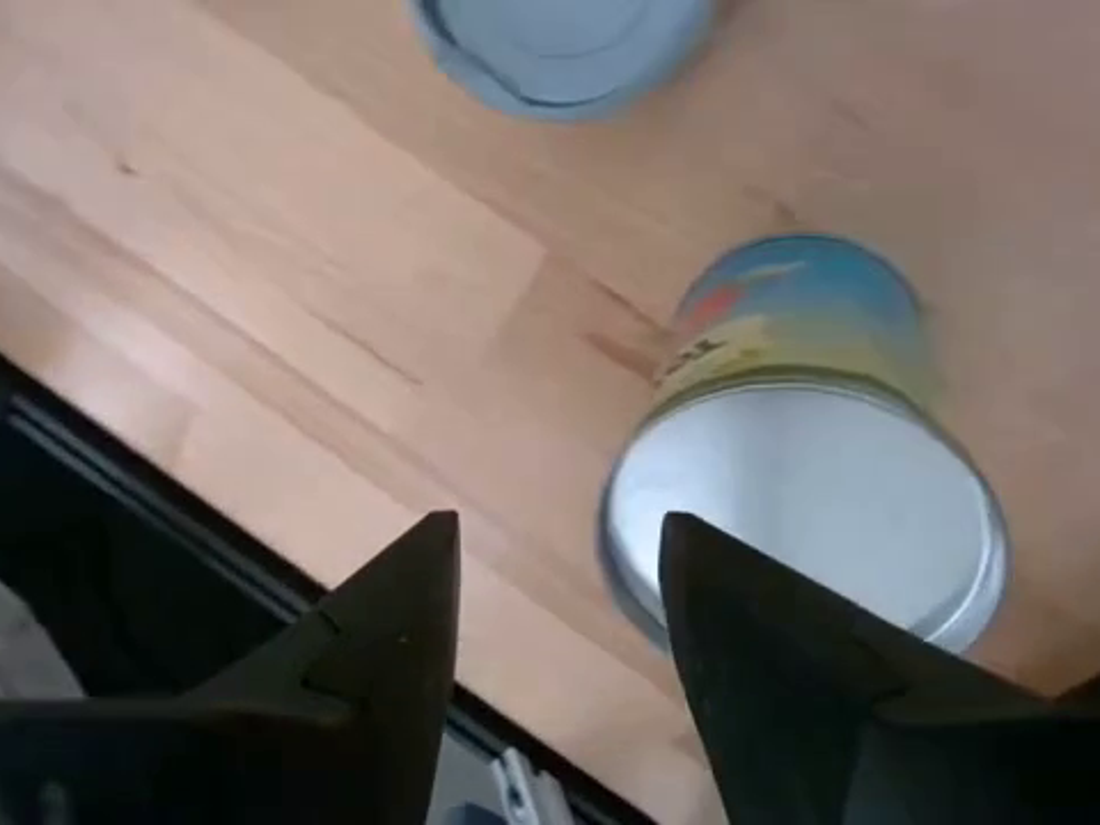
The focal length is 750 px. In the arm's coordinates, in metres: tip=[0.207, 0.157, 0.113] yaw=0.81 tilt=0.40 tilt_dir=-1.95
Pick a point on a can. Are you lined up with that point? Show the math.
Can: pixel (789, 445)
Where the gripper would land: (615, 452)
Error right in the image ≈ 0.028 m
Error up in the image ≈ 0.007 m
Image right, in the arm's axes = (cos(yaw), sin(yaw)) = (cos(0.81), sin(0.81)) = (0.689, 0.724)
Image up, in the arm's axes = (-sin(yaw), cos(yaw)) = (-0.724, 0.689)
Move = error right × image right + error up × image up = 0.028 × (0.689, 0.724) + 0.007 × (-0.724, 0.689) = (0.014, 0.025) m
Goal = tip + move = (0.207, 0.157) + (0.014, 0.025) = (0.221, 0.182) m
Length of the move = √(0.014² + 0.025²) = 0.029 m
Lined up (within 0.02 m)? 0.029 ≥ 0.02, so no
